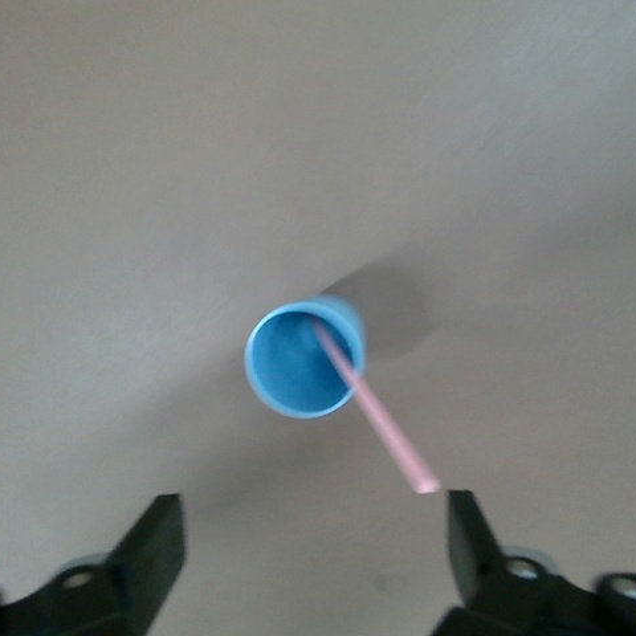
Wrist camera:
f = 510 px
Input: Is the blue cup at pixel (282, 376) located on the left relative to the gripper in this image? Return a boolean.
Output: true
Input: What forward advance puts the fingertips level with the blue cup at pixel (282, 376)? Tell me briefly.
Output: About 22.1 cm.
